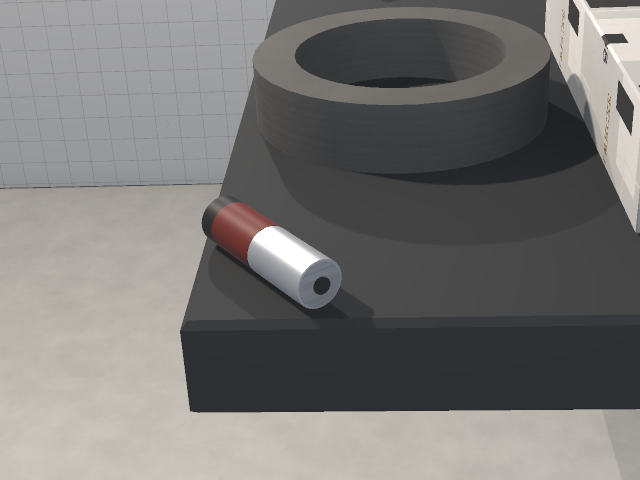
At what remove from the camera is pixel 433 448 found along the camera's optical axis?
1.556m

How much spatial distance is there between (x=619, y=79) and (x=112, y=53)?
1.970 meters

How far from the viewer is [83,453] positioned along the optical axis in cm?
158.2

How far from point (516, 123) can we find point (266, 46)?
0.326ft

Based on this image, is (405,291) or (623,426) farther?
(623,426)

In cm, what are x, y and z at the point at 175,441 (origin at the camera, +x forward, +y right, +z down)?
(159.6, -20.6, 28.7)

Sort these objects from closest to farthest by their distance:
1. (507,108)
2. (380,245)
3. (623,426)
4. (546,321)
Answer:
(546,321) < (380,245) < (507,108) < (623,426)

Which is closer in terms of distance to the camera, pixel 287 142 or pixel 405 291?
pixel 405 291

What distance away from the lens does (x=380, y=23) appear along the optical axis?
1.433ft

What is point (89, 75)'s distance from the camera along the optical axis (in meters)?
2.242

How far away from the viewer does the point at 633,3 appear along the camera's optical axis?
391 millimetres

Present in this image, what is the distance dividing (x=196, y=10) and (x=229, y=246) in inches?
75.49

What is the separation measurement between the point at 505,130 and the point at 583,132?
0.116 ft

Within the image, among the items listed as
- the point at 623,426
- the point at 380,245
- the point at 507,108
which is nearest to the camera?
the point at 380,245

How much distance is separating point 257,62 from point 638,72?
135 millimetres

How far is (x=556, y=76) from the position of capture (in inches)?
17.33

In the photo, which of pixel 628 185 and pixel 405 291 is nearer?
pixel 405 291

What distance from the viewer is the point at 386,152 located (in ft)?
1.196

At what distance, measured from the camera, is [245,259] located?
12.16 inches

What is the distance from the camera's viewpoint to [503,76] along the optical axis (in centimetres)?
37.5

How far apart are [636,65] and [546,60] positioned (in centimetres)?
5.3

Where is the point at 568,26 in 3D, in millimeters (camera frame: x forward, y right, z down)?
(424, 94, -81)

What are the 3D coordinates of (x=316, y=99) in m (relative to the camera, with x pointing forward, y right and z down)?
(0.365, -0.001, -0.046)
